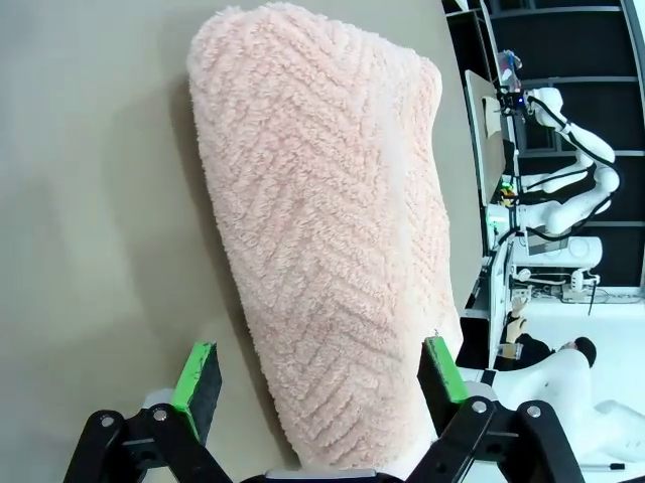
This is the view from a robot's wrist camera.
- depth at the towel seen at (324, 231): 0.142m.
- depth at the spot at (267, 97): 0.124m.
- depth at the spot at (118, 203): 0.120m.
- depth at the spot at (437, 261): 0.249m.
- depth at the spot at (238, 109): 0.124m.
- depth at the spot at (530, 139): 3.687m.
